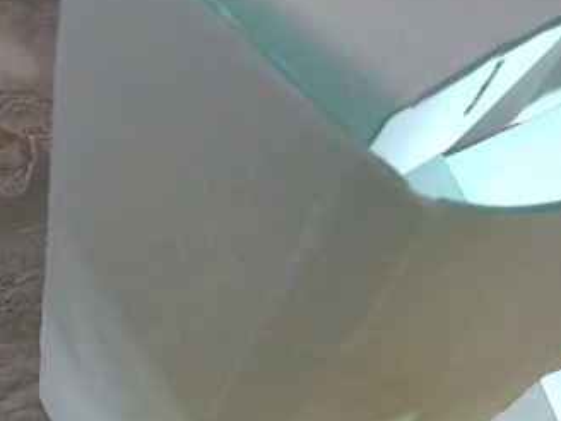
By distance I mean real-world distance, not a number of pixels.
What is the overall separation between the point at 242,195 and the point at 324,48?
0.015 metres

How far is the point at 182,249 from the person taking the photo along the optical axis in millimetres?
69

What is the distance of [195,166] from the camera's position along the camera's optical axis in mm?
63

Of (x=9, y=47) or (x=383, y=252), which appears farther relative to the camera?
(x=9, y=47)

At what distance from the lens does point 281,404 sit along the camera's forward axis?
7.0cm

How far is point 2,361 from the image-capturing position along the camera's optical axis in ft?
0.414

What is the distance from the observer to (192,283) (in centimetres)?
7.0

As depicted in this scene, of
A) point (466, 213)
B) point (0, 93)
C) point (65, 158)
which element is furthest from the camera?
point (0, 93)

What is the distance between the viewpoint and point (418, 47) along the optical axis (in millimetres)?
53

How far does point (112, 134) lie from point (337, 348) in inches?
1.29

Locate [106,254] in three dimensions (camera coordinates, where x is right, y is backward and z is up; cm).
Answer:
(-2.2, -8.2, -0.5)

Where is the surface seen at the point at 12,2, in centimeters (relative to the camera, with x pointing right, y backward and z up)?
(-6.0, -14.5, 4.6)

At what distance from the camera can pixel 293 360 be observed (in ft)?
0.213

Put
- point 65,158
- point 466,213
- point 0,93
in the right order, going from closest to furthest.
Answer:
point 466,213, point 65,158, point 0,93

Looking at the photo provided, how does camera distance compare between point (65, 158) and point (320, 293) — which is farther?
point (65, 158)

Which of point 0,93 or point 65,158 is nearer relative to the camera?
point 65,158

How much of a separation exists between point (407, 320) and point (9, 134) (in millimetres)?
106

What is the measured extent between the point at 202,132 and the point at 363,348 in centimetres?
2.5

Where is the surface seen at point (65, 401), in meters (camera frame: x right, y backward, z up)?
(-0.038, -0.116, -0.034)

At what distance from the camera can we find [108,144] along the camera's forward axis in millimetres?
73

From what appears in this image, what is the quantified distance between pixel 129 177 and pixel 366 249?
0.100 ft

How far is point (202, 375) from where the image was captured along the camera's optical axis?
7.4 centimetres
